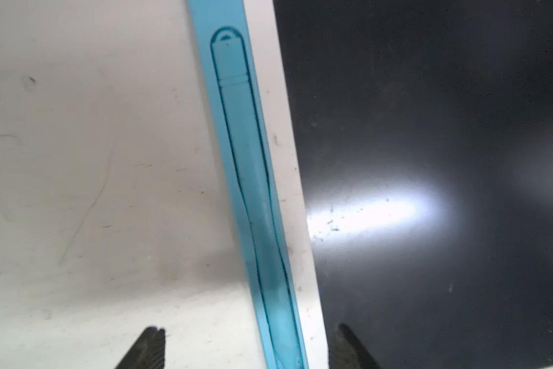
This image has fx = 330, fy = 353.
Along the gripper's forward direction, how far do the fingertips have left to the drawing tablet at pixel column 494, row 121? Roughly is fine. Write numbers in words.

forty-three millimetres

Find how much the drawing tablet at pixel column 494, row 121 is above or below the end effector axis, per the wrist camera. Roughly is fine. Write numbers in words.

forty-seven millimetres up

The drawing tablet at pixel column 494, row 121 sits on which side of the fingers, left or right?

right

